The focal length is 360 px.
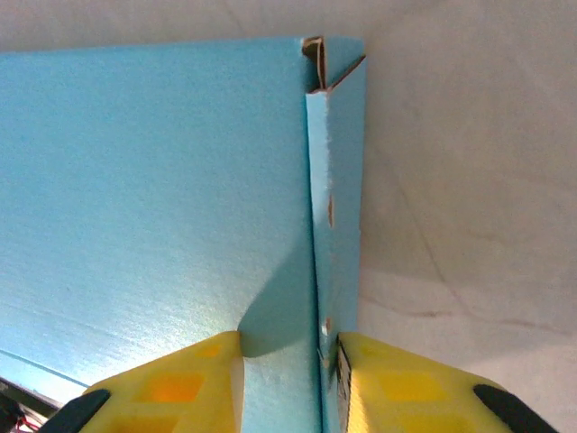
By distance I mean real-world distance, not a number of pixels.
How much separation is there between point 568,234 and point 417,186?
0.03 metres

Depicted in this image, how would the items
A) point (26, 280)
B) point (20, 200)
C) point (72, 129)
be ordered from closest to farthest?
point (72, 129) → point (20, 200) → point (26, 280)

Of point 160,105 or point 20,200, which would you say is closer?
point 160,105

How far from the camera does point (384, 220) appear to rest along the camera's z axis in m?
0.09

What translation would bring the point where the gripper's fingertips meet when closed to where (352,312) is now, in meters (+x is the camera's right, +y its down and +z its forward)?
(0.019, -0.006, 0.014)

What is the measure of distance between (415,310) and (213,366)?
64mm

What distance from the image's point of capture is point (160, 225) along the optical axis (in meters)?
0.10

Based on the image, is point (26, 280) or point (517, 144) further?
point (26, 280)

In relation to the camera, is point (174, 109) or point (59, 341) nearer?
point (174, 109)

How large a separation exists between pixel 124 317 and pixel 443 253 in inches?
4.19

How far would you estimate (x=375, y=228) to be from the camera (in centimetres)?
9.6

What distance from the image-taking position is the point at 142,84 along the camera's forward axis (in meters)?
0.08

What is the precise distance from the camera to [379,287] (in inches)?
4.20

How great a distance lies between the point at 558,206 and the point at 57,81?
12.3 centimetres

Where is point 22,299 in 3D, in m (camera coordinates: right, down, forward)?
(-0.114, 0.035, 0.153)

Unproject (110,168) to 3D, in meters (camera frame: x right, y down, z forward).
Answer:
(-0.047, -0.013, 0.094)

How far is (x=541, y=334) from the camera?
0.09 meters

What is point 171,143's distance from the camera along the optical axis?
0.08 metres

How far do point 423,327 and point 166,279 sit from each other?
79 millimetres

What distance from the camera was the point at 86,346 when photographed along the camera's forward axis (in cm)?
14.9

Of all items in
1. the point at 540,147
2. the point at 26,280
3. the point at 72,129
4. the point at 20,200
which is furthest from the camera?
the point at 26,280

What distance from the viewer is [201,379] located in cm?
6.8

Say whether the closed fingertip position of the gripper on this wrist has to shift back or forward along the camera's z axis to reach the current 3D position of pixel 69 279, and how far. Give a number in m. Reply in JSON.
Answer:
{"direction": "forward", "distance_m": 0.037}

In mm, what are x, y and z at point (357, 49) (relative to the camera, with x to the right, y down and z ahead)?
(15, -35, 73)

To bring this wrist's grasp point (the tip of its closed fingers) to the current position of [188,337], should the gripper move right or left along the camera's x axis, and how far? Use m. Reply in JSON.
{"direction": "left", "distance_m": 0.032}

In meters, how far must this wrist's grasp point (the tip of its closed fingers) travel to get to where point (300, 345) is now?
0.005

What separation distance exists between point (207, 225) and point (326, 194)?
3.3 centimetres
